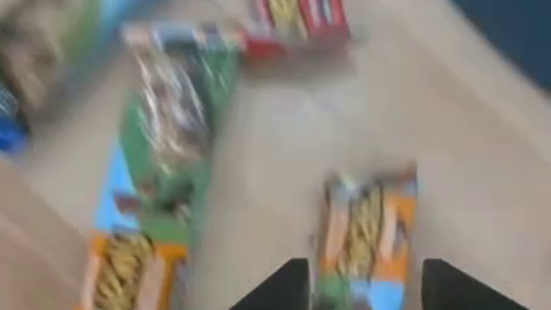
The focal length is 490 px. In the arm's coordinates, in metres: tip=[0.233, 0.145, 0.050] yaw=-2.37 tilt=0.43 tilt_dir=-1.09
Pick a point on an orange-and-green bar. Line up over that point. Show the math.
Orange-and-green bar: at (359, 259)
Where the gripper would land: (328, 258)
Error right in the picture: about 0.011 m
Error up in the picture: about -0.001 m
Picture right, in the arm's axes = (cos(yaw), sin(yaw)) = (cos(-2.37), sin(-2.37)) = (-0.717, -0.697)
Picture up, in the arm's axes = (-sin(yaw), cos(yaw)) = (0.697, -0.717)
Move = error right * picture right + error up * picture up = 0.011 * (-0.717, -0.697) + (-0.001) * (0.697, -0.717) = (-0.009, -0.007) m
New position = tip + move = (0.233, 0.145) + (-0.009, -0.007) = (0.224, 0.138) m
Length of the move = sqrt((-0.009)^2 + (-0.007)^2) = 0.011 m
Lined up before the move (within 0.02 m)? 0.011 < 0.02, so yes
